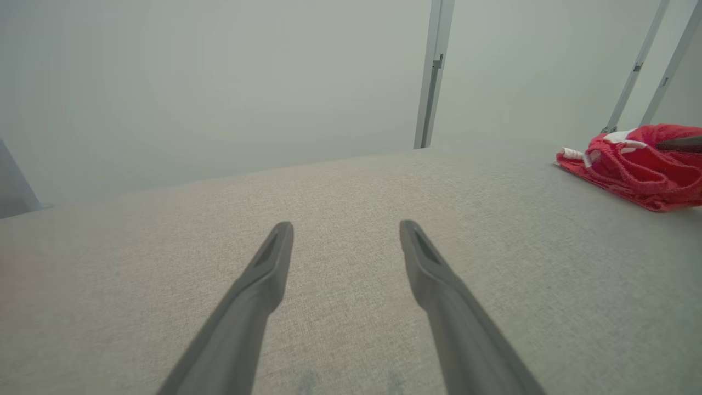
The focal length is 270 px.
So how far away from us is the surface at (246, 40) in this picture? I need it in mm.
555 mm
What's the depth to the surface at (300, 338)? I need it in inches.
6.5 in
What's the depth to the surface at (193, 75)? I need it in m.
0.549 m
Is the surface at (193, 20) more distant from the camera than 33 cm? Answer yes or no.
yes
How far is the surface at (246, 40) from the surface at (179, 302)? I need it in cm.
54.5 cm
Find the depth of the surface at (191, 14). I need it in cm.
50.1 cm
